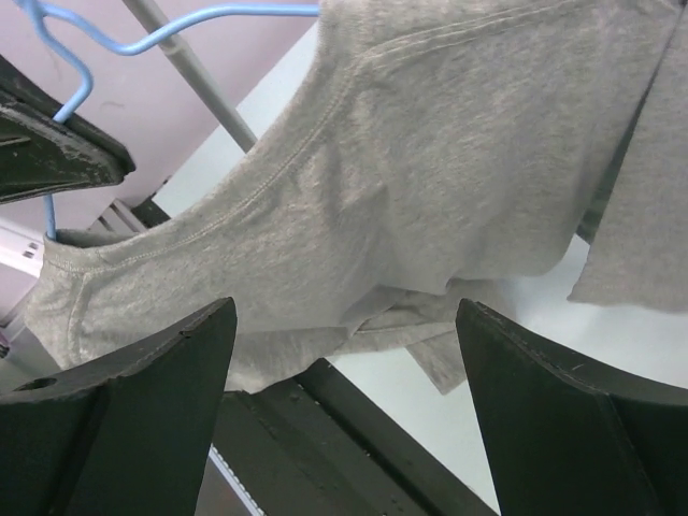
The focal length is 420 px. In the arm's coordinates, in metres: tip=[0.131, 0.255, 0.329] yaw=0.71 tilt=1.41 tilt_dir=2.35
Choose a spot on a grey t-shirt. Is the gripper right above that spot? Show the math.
Grey t-shirt: at (435, 156)
Where the gripper would land: (467, 426)
Gap right in the image ≈ 0.035 m, after correcting for the viewing angle (in raw pixels, the point is left of the landing spot)
Gap up in the image ≈ 0.085 m
Image right, in the arm's axes = (cos(yaw), sin(yaw)) = (cos(0.71), sin(0.71)) = (0.758, 0.652)
Image up, in the arm's axes = (-sin(yaw), cos(yaw)) = (-0.652, 0.758)
Move = gap right · image right + gap up · image up = 0.035 · (0.758, 0.652) + 0.085 · (-0.652, 0.758) = (-0.029, 0.087) m
Target = tip + move = (0.131, 0.255) + (-0.029, 0.087) = (0.102, 0.342) m
Distance to move = √((-0.029)² + 0.087²) = 0.092 m
Lined up (within 0.02 m)? 0.092 ≥ 0.02, so no
